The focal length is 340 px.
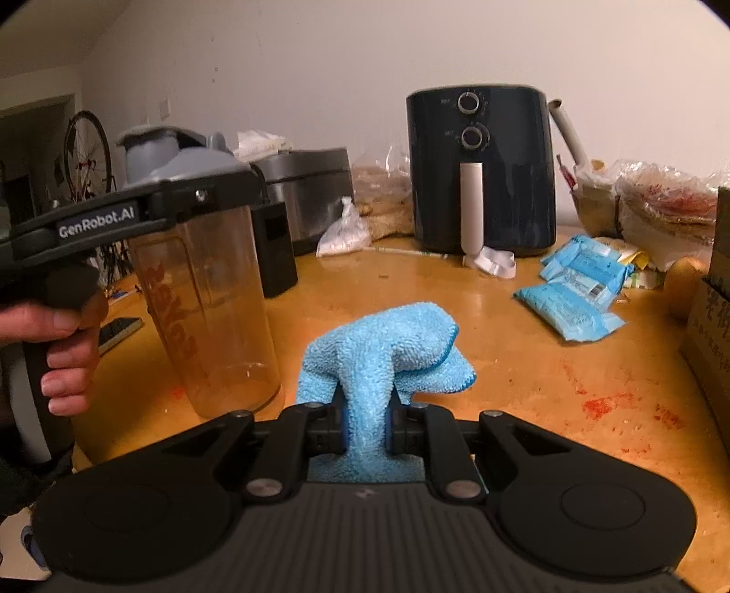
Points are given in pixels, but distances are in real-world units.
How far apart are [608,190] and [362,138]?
29.35 inches

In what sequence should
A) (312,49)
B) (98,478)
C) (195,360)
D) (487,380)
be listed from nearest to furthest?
(98,478)
(195,360)
(487,380)
(312,49)

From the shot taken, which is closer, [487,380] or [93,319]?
[93,319]

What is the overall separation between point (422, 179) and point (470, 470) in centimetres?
55.1

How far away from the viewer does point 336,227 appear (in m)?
0.66

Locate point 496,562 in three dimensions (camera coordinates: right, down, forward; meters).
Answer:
(0.019, 0.037, 0.036)

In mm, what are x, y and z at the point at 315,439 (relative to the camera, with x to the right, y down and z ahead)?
(-13, 36, 88)

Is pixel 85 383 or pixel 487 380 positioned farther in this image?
pixel 487 380

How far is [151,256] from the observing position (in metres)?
0.16

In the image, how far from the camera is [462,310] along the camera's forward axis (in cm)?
36.8

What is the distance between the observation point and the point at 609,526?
0.117 ft

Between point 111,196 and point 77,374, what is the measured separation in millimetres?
116

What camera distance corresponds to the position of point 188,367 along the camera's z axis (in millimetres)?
200

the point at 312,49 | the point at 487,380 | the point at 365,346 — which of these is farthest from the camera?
the point at 312,49

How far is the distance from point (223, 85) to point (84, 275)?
4.518 feet

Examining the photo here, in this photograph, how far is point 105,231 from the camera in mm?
99

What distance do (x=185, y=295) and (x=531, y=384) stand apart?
0.823 feet

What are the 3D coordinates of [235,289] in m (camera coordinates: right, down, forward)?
(-0.077, -0.011, 0.196)

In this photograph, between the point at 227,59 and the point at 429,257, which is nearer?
the point at 429,257

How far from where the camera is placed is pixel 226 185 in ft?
0.51

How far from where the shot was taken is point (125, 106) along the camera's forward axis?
4.599ft

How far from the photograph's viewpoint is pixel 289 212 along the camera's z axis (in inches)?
23.65

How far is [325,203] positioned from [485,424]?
63.2 cm
